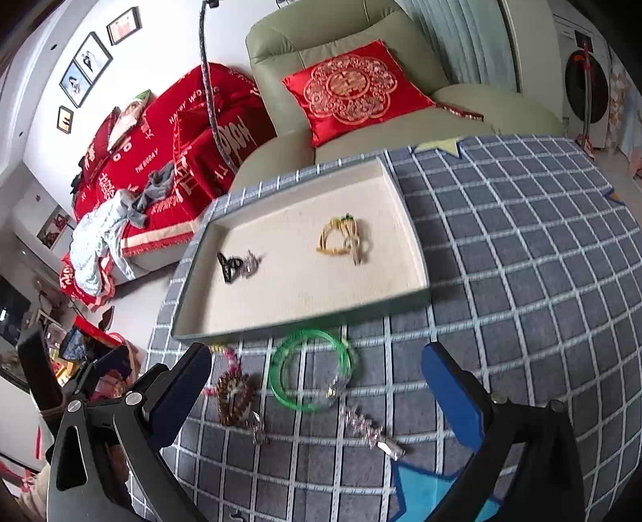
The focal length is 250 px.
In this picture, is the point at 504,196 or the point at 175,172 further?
the point at 175,172

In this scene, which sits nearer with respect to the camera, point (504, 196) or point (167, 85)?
point (504, 196)

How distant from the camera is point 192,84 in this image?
103.3 cm

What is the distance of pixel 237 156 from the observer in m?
0.96

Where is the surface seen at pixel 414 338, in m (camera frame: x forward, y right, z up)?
(0.190, 0.078, -0.063)

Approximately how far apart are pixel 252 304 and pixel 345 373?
14.1cm

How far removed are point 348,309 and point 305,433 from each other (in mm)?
113

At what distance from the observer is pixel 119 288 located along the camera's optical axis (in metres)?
1.85

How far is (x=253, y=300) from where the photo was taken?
0.925ft

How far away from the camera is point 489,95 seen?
1.649 feet

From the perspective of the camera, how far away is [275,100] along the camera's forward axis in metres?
0.88

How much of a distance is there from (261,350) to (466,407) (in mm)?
215

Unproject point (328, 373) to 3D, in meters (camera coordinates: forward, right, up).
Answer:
(0.200, 0.007, -0.097)

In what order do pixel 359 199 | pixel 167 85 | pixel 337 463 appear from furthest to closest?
pixel 167 85, pixel 359 199, pixel 337 463

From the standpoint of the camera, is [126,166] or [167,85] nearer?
[167,85]

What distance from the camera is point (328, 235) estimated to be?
297 mm

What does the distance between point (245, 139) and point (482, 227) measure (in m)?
1.10

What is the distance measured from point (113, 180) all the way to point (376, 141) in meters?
2.06

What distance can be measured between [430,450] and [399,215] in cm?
23.7

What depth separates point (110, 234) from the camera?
3.797 ft

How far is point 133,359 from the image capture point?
656 millimetres

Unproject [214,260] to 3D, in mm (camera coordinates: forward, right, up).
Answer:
(364, -166, 2)

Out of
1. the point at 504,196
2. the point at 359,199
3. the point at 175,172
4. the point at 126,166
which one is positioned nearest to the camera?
the point at 504,196
